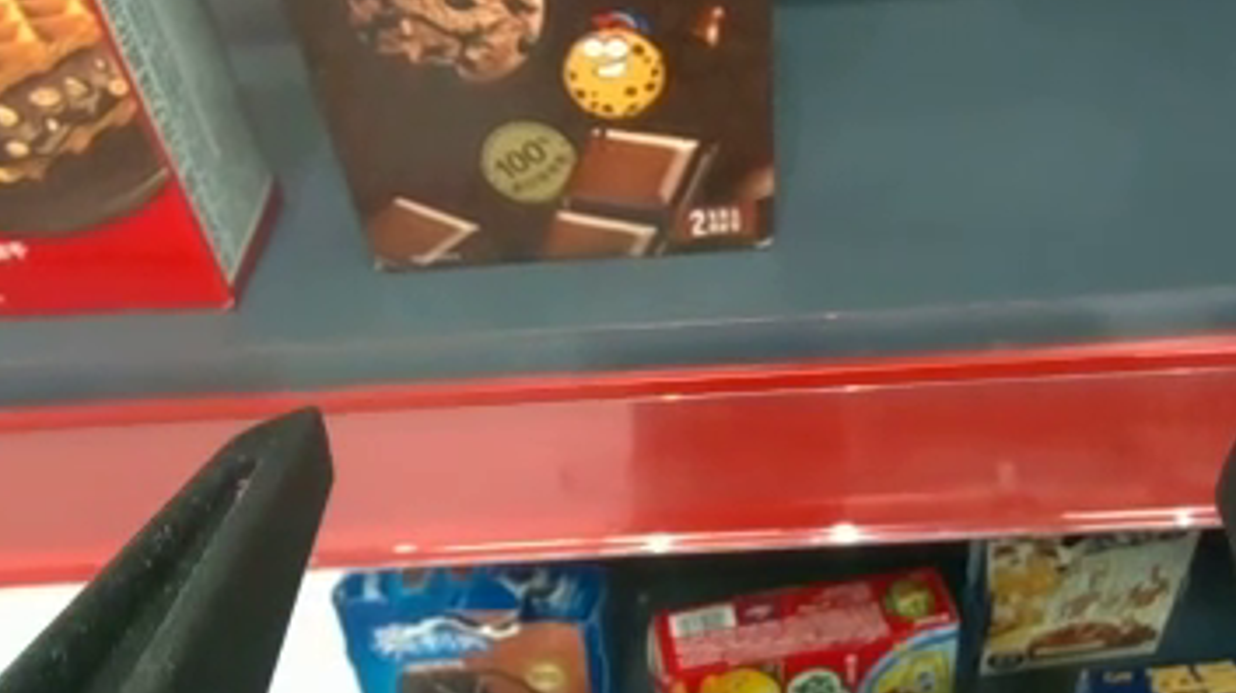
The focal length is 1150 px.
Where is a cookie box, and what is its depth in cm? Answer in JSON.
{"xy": [810, 666], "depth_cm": 52.3}
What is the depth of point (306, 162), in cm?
26.2
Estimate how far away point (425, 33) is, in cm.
19.9
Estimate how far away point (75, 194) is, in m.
0.215
